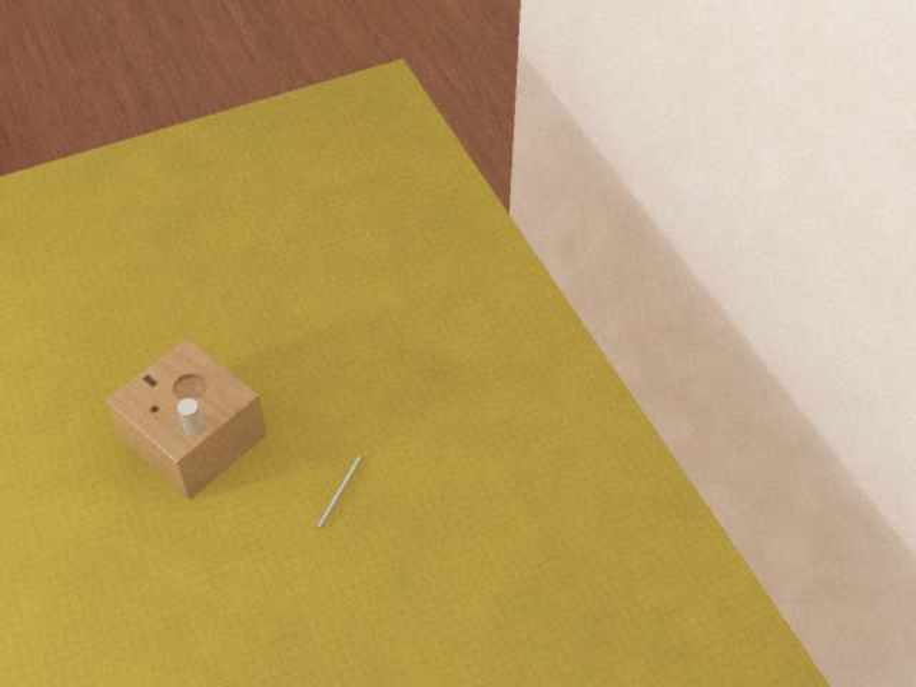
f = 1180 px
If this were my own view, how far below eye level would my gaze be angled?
about 52°
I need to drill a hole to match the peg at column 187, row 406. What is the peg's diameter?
about 1.5 cm
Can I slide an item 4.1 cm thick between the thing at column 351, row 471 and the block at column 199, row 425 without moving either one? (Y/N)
Y
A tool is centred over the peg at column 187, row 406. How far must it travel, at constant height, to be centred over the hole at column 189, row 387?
about 4.1 cm
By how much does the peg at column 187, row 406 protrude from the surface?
about 3.0 cm
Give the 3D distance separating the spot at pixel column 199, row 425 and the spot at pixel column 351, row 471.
about 13.1 cm
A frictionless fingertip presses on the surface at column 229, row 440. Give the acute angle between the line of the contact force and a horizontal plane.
about 0°
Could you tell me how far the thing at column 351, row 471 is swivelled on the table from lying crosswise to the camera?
about 66°
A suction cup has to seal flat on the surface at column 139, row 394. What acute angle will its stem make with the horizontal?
about 90°
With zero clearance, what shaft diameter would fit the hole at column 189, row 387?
about 2.8 cm
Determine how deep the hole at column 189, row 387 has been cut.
about 0.7 cm
